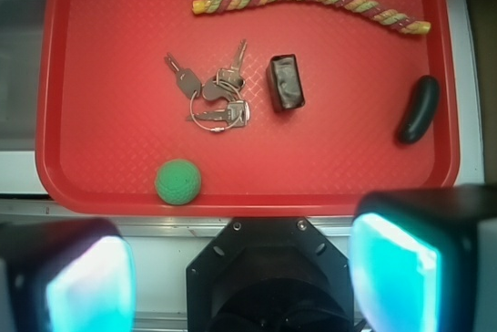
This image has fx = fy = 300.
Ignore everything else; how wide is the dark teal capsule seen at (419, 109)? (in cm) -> 2.5 cm, roughly.
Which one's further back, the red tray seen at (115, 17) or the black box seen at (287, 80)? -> The red tray, by depth.
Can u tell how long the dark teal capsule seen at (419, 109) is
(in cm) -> Looks like 7.0 cm.
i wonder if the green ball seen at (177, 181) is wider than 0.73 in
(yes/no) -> Yes.
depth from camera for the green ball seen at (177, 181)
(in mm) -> The depth is 272 mm.
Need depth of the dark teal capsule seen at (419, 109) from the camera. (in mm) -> Roughly 285 mm from the viewpoint.
